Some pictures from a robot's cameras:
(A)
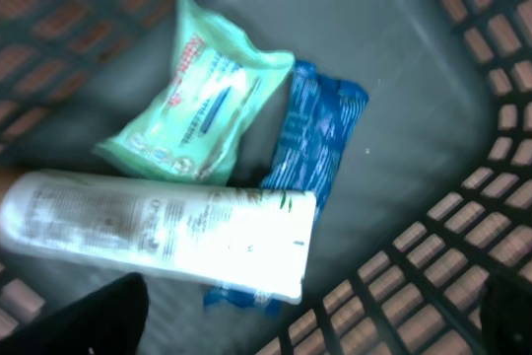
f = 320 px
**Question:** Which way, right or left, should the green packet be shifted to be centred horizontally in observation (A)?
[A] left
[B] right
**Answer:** B

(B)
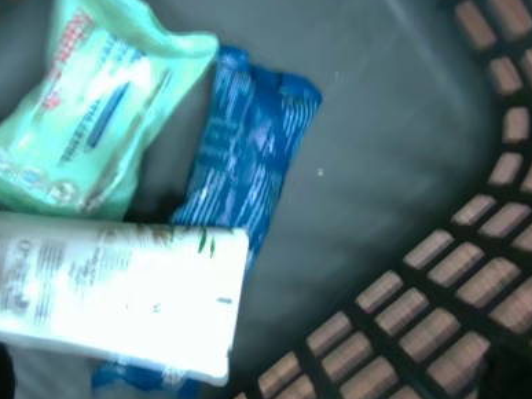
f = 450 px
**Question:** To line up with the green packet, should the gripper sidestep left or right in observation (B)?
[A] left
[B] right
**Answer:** A

